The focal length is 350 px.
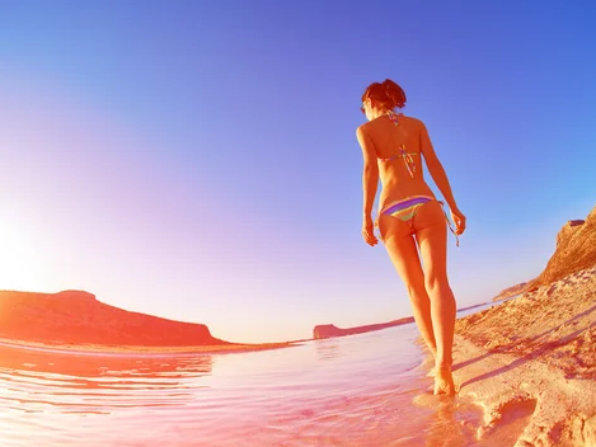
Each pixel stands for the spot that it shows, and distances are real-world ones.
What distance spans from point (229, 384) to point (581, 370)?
13.6 ft

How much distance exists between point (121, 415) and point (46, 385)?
2.22 m

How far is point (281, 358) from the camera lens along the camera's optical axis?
10.5 meters

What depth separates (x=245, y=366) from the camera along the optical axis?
332 inches

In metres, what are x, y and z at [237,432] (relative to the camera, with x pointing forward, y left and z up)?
(2.06, 0.37, -1.24)

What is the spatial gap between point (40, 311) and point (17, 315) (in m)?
3.63

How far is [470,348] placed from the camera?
358 centimetres

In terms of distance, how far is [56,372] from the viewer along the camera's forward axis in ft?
18.0

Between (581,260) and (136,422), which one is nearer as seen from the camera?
(136,422)

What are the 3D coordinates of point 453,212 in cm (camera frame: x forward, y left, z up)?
(332, -140, 10)

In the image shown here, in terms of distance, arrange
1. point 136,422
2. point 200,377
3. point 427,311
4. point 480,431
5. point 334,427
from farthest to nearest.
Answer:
1. point 200,377
2. point 427,311
3. point 136,422
4. point 334,427
5. point 480,431

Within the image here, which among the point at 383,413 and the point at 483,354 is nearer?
the point at 383,413

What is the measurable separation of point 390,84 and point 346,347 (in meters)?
9.82

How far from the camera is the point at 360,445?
5.35 ft

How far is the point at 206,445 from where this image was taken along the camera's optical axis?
1818mm

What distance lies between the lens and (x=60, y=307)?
5746 centimetres

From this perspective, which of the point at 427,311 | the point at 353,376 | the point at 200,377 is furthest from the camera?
the point at 200,377

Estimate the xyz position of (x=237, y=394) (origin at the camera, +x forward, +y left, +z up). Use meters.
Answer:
(3.73, 0.66, -1.83)

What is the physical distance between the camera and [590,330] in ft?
7.15

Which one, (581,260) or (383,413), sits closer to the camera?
(383,413)

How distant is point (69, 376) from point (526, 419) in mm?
5822

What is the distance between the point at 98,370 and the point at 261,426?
6.08 metres

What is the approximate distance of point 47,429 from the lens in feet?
6.70
